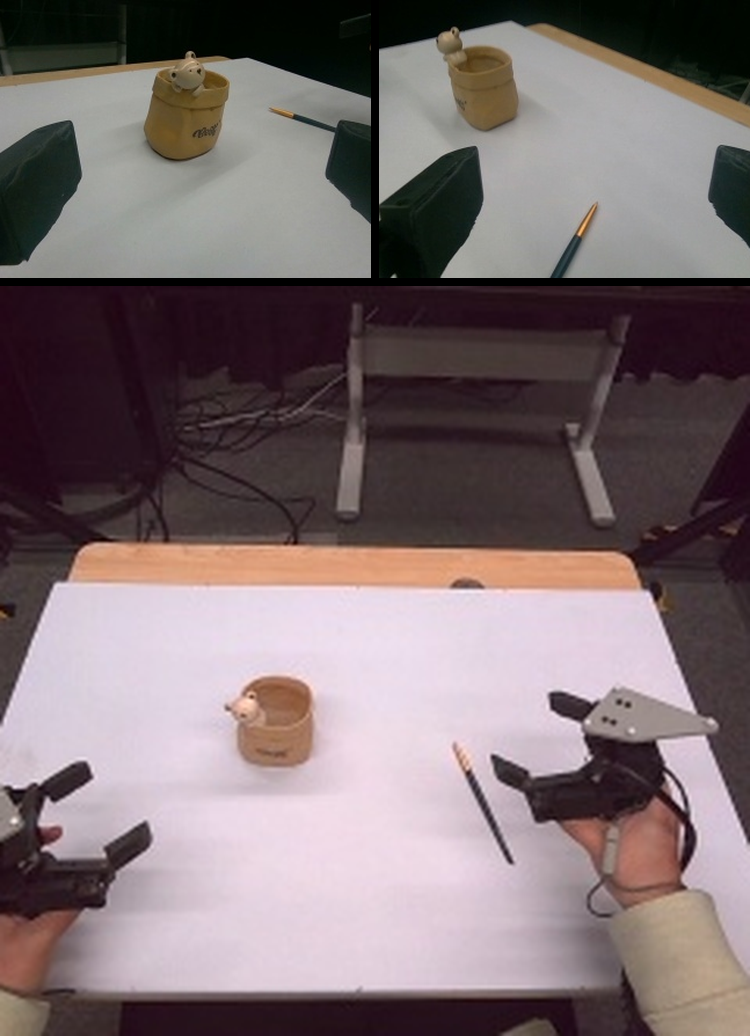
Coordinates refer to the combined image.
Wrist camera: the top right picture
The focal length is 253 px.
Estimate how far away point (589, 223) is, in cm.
22.0
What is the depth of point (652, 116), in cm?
35.0
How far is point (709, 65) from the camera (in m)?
1.911
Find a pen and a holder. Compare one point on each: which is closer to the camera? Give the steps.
Pen: at (573, 243), depth ≈ 20.3 cm
Holder: at (483, 87), depth ≈ 27.2 cm
Compare the depths: 20.3 < 27.2
Closer to the camera: pen
